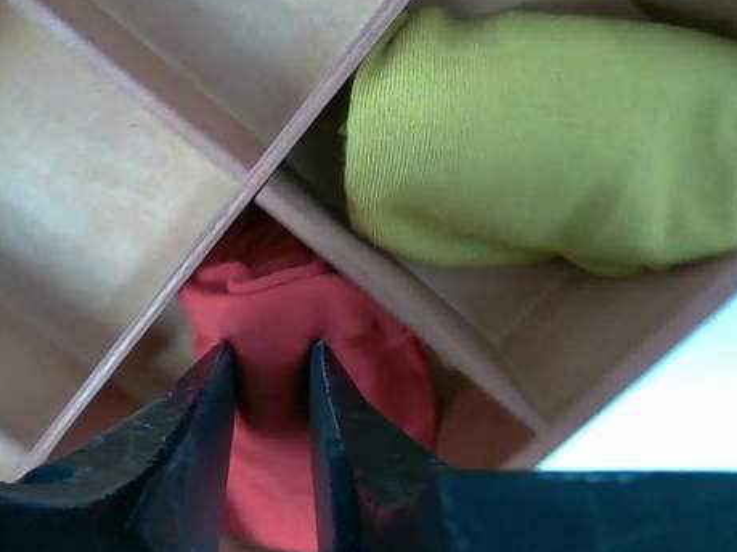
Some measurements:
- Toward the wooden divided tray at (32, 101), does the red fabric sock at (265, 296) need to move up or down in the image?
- Up
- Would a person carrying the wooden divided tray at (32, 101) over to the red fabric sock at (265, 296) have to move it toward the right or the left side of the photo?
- Right
